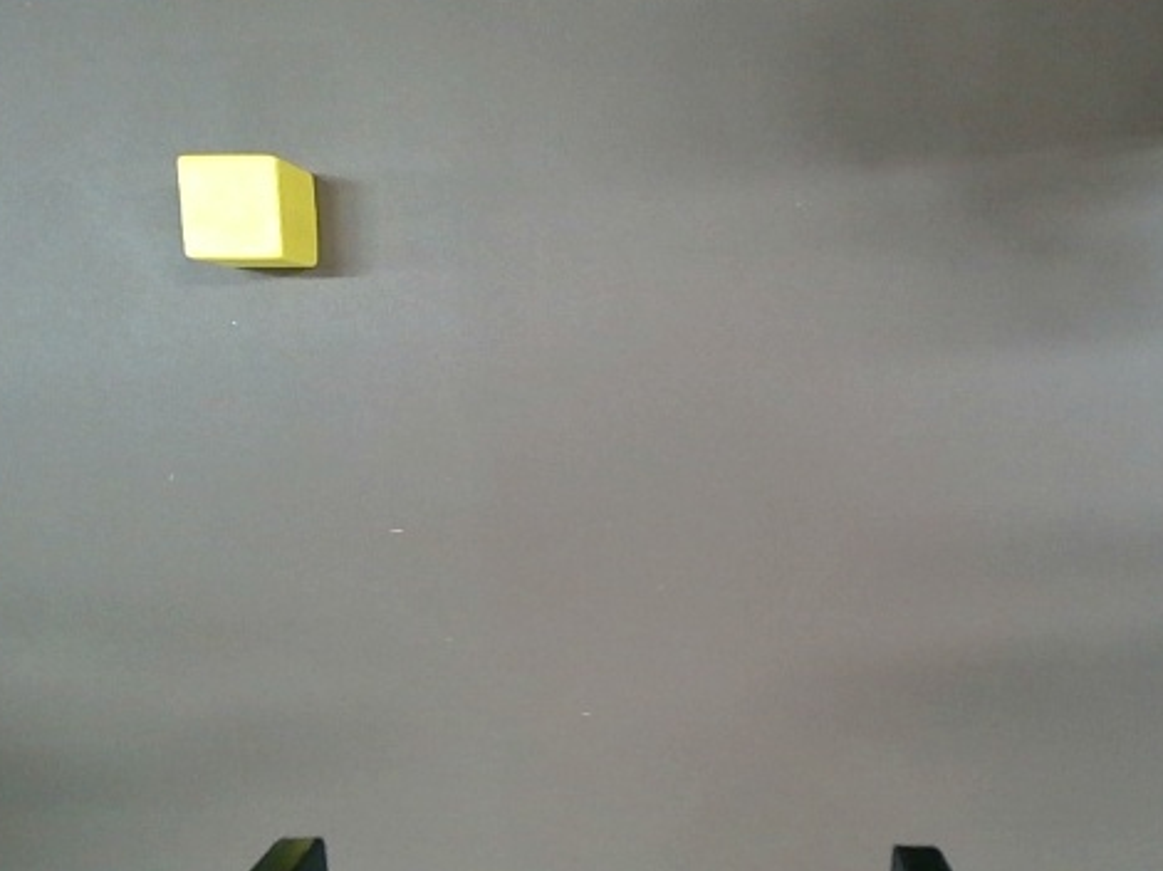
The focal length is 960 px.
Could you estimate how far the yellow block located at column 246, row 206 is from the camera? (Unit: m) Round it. 0.46 meters
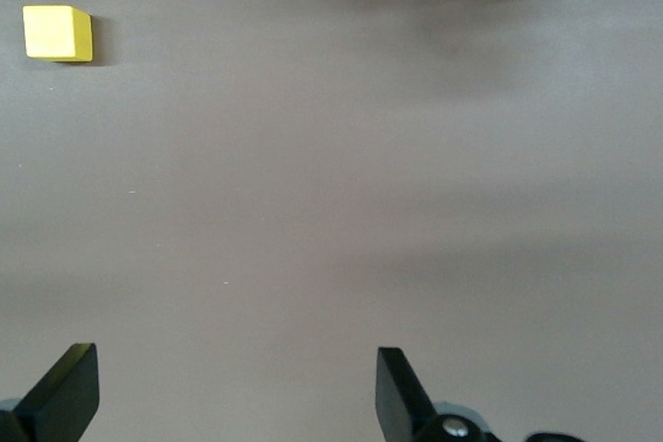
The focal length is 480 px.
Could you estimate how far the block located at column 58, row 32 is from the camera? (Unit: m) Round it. 0.47 meters
